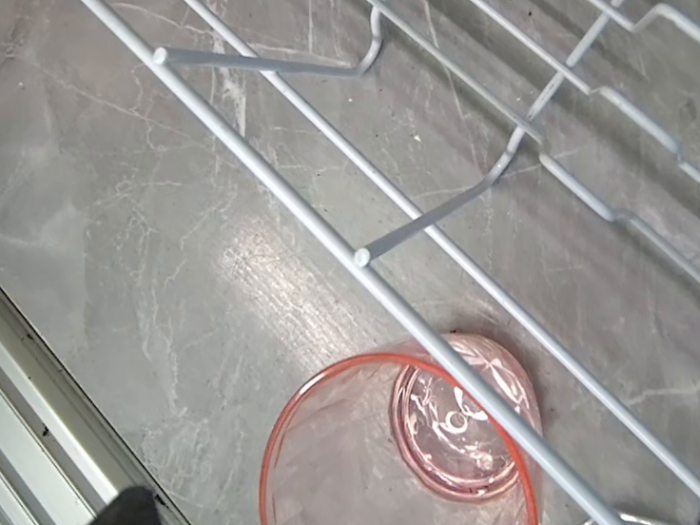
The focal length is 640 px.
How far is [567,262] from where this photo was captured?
252mm

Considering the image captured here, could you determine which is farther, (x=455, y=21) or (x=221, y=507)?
(x=221, y=507)

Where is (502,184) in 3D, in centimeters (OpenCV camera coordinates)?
(6.4, -3.1, 26.0)

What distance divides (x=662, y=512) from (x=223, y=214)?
22.2 centimetres

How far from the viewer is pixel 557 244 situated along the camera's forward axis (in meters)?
0.253

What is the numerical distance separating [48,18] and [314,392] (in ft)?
0.764

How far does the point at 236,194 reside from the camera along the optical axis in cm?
31.3

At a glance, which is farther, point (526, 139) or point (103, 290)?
point (103, 290)

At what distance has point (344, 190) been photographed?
290 millimetres

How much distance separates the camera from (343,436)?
11.78 inches

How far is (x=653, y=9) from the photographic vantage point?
22.5 cm

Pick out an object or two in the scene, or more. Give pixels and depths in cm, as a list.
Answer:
- pink tumbler (398, 520): 29.2 cm

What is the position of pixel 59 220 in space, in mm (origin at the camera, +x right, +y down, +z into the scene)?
(-147, -24, 358)

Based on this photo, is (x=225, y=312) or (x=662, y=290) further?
(x=225, y=312)

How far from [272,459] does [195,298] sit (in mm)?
79

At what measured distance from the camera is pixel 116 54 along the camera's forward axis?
1.102ft

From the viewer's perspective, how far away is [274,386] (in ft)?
1.023

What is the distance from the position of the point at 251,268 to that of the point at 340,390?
2.63 inches
